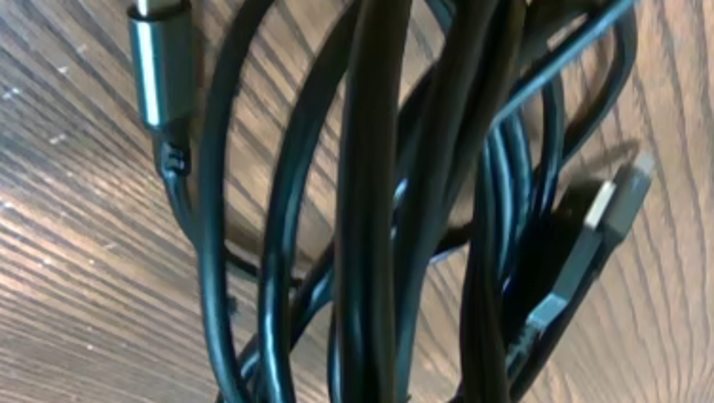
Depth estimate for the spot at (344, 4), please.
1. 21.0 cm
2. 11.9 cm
2
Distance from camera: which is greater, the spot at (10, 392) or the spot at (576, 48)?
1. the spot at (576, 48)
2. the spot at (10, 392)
2
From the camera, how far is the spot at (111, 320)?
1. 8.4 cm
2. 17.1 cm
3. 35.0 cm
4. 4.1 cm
2
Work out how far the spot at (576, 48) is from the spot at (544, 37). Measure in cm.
1.1 cm
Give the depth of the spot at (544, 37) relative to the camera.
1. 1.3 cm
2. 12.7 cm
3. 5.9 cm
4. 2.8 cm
2
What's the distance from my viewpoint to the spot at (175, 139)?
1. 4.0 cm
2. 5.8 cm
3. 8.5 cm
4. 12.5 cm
4
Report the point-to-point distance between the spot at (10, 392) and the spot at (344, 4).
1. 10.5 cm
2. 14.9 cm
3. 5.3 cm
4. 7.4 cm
2
